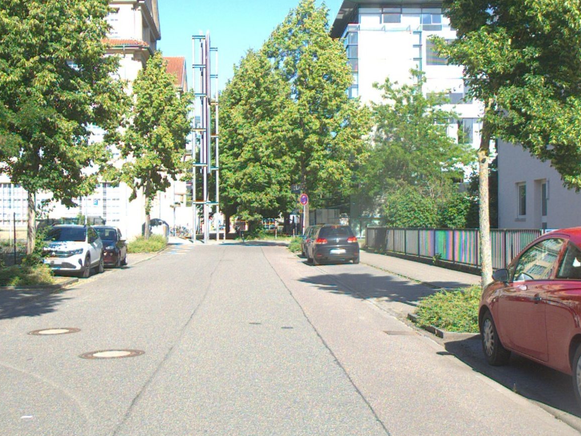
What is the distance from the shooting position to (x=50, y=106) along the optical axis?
63.9ft

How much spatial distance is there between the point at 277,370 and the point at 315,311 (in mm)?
5666

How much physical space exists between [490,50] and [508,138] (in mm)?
1268

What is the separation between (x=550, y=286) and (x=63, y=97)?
1641 cm

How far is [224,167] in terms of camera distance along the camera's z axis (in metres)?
69.5

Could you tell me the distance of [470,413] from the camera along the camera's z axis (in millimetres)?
6561

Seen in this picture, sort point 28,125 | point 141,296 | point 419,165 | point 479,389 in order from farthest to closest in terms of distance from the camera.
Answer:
point 419,165 → point 28,125 → point 141,296 → point 479,389

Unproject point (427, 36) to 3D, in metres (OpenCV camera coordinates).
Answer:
(2.04, -2.57, 12.09)

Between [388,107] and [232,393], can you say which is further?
[388,107]

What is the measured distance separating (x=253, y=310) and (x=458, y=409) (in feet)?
25.2

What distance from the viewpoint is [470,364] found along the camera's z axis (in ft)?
29.8

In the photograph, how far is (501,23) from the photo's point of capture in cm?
1220

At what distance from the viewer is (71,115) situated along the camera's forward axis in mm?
22606

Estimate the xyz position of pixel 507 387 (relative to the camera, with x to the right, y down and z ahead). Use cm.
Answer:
(208, 155, 779)

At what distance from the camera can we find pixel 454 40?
12422mm

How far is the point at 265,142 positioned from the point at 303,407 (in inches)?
1530

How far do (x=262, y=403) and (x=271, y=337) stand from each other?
3996 millimetres

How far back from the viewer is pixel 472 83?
495 inches

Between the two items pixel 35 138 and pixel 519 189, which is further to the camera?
pixel 519 189

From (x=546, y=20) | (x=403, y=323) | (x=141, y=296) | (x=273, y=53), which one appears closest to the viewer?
(x=546, y=20)

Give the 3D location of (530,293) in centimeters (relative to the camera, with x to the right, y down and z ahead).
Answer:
(230, 69, 780)

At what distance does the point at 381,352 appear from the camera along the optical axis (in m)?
9.66
